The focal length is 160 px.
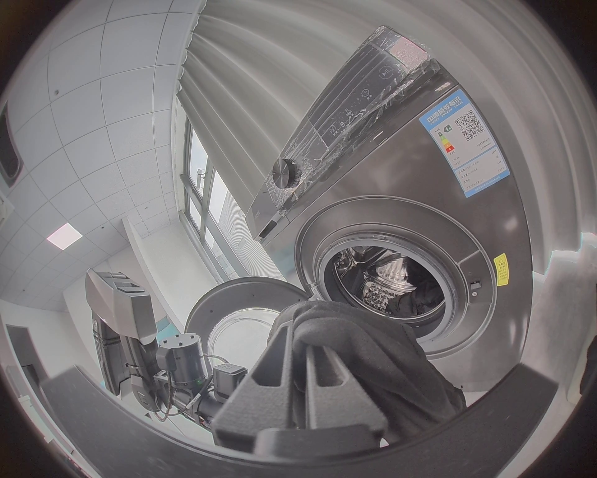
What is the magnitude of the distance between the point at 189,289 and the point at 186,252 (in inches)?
34.70

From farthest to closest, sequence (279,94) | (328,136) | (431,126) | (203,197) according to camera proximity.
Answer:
(203,197) → (279,94) → (328,136) → (431,126)

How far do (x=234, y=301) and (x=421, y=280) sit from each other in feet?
2.020

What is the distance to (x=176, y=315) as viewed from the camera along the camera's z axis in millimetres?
2167

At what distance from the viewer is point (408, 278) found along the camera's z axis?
537 millimetres

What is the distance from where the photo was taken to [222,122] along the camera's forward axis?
0.951 meters

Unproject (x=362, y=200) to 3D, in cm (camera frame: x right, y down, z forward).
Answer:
(9.8, -5.9, 23.8)

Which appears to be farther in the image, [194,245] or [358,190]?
[194,245]

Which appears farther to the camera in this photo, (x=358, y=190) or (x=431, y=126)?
(x=358, y=190)

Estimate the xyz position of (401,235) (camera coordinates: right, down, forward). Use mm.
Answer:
(160, -5, 227)

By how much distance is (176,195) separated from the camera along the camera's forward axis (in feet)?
9.240

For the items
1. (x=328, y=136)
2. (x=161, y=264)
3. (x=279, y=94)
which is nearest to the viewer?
(x=328, y=136)

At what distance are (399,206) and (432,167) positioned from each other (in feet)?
0.226

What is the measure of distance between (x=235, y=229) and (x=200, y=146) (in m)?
1.275

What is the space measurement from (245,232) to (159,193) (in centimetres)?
211.0

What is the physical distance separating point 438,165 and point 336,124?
14.5cm

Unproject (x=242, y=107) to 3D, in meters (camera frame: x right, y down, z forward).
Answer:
(-0.342, -0.796, 0.783)

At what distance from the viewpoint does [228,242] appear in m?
2.615

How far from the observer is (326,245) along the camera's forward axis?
1.135 feet

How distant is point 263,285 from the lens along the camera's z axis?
0.426m

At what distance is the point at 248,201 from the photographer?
45.49 inches

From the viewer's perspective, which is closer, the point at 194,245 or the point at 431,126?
the point at 431,126

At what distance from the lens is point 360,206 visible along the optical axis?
9.68 inches
